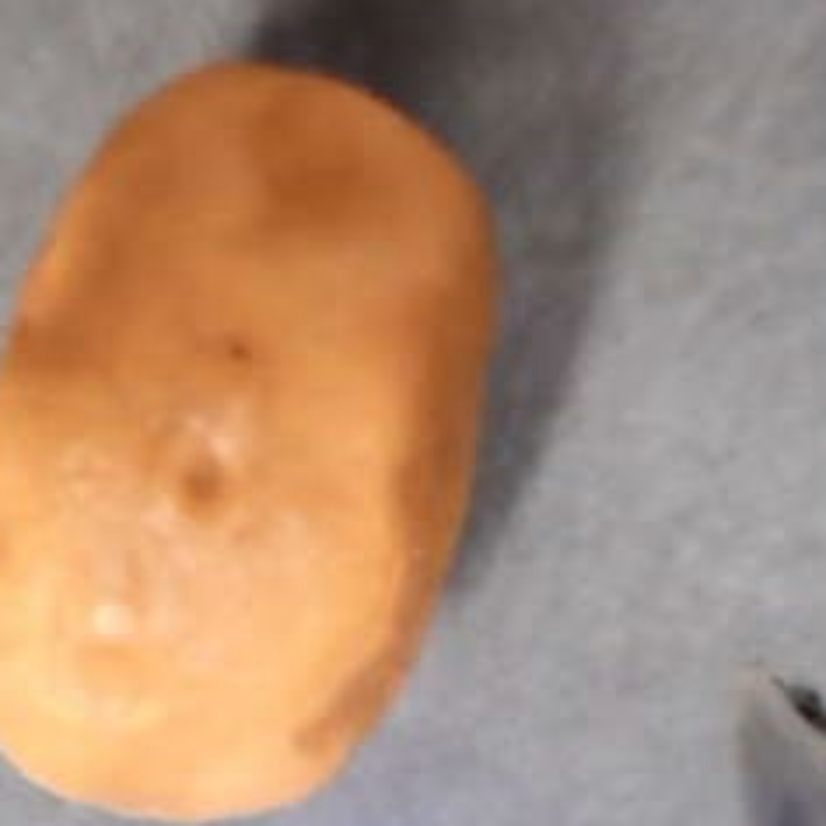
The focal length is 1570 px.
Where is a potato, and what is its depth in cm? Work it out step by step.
Location: (232, 449)
Opposite edges: (164, 820), (289, 71)
Size in pixels = √((289 - 164)² + (820 - 71)²) = 759 px
True size ≈ 8.4 cm
Distance from the camera = focal length · true size / size in pixels = 1570 · 8.4 / 759 = 17.4 cm
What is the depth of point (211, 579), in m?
0.159
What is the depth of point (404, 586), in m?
0.172
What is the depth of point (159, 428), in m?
0.159
